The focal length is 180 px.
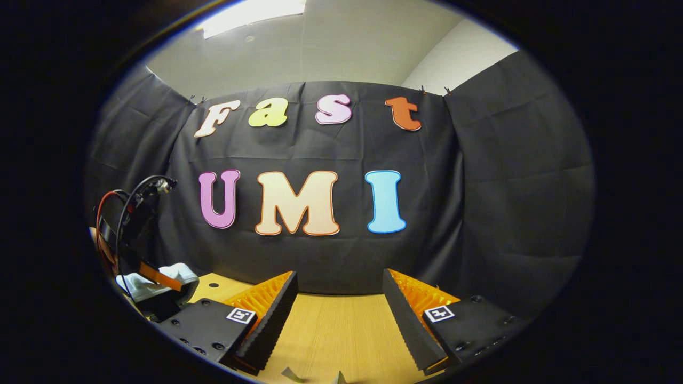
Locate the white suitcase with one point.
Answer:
(185,273)

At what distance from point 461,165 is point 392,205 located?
1.702ft

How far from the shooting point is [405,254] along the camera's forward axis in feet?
2.305

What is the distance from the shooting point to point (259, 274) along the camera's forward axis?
64.4 cm

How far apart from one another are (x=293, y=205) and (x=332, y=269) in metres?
0.357

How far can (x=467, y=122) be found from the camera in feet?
2.369

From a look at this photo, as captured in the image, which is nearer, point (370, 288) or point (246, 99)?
point (370, 288)

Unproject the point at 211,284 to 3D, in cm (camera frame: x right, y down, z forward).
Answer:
(-62.8, 48.3, 53.4)

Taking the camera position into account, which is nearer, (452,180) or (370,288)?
(370,288)

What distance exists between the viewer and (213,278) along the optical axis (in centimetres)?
59.5

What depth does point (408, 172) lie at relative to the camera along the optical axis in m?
0.767

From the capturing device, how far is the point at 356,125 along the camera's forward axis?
2.606 feet

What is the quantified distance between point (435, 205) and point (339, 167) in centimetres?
50.9

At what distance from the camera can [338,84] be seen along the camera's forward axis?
0.847m

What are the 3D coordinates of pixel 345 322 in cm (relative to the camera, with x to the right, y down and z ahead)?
(1.4, 51.3, 45.2)

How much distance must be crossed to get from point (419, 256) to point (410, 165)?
0.501 m

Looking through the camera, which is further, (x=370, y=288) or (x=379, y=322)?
(x=370, y=288)

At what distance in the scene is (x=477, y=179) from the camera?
0.694m
